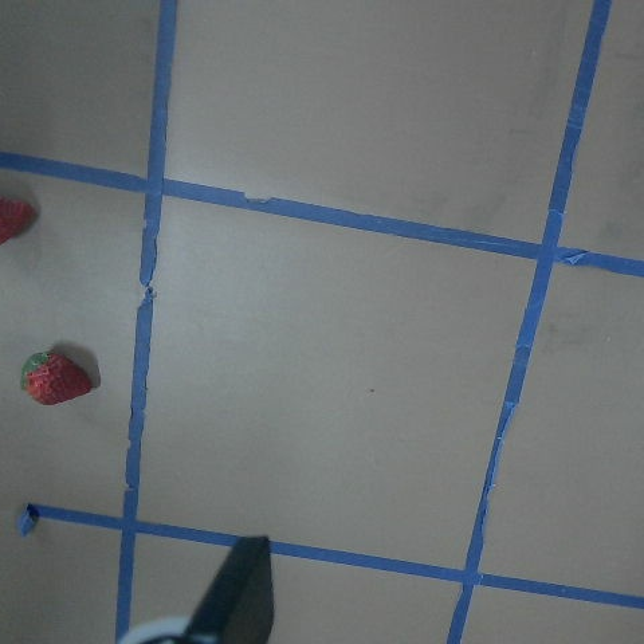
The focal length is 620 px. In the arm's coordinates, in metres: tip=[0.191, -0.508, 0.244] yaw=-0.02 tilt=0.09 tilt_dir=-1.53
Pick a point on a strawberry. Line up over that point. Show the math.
Strawberry: at (51, 379)
Where the gripper would land: (430, 342)
Gap right in the image ≈ -0.232 m
Gap up in the image ≈ -0.014 m
Image right, in the arm's axes = (cos(yaw), sin(yaw)) = (cos(-0.02), sin(-0.02)) = (1.000, -0.020)
Image up, in the arm's axes = (-sin(yaw), cos(yaw)) = (0.020, 1.000)
Move = gap right × image right + gap up × image up = -0.232 × (1.000, -0.020) + (-0.014) × (0.020, 1.000) = (-0.232, -0.009) m
Target = tip + move = (0.191, -0.508) + (-0.232, -0.009) = (-0.041, -0.517) m
Distance to move = √((-0.232)² + (-0.009)²) = 0.232 m
Lined up before the move (within 0.02 m)? 0.232 ≥ 0.02, so no
